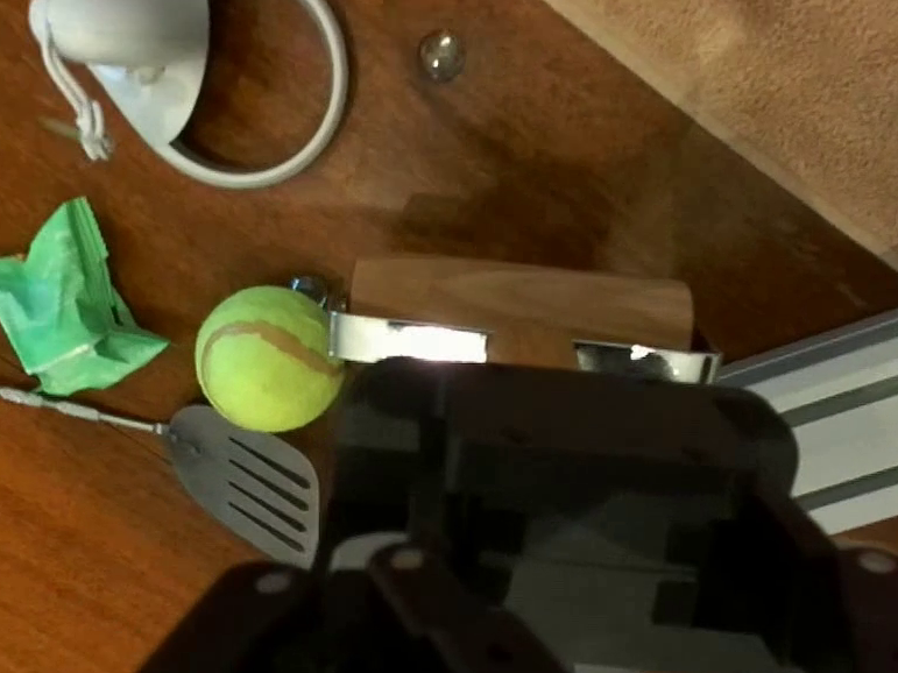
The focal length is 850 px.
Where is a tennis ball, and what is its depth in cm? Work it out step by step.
Pixel: (267, 370)
Edges: (244, 289), (287, 430)
Span in the image = √((287 − 244)² + (430 − 289)²) = 147 px
Real span ≈ 6.1 cm
Distance from the camera = focal length × real span / span in the image = 850 × 6.1 / 147 = 35.3 cm
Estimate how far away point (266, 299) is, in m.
0.354
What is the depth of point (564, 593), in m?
0.151
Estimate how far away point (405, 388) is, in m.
0.180
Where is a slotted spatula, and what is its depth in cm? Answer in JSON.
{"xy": [247, 475], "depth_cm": 40.3}
